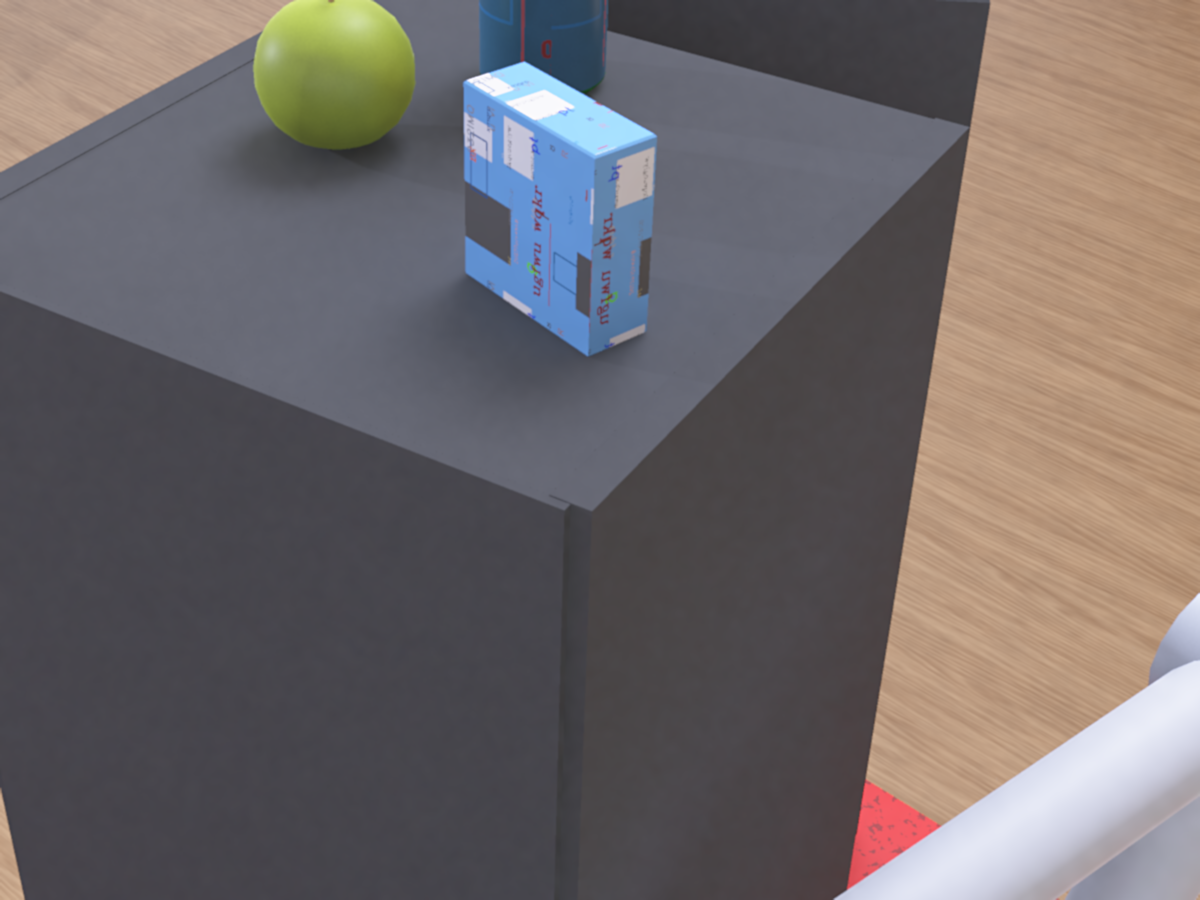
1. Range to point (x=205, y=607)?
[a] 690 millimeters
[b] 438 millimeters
a
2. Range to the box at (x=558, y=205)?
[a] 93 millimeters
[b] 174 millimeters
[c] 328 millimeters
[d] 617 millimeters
d
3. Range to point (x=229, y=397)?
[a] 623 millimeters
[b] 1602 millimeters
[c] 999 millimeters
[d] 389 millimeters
a
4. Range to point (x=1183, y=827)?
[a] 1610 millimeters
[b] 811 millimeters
b
